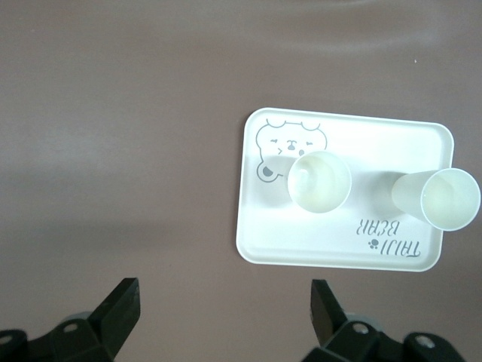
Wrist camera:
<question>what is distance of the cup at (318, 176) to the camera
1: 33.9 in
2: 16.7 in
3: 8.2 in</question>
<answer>2</answer>
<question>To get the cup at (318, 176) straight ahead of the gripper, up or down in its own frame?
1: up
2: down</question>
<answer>1</answer>
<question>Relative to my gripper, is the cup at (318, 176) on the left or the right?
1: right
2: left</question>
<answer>1</answer>
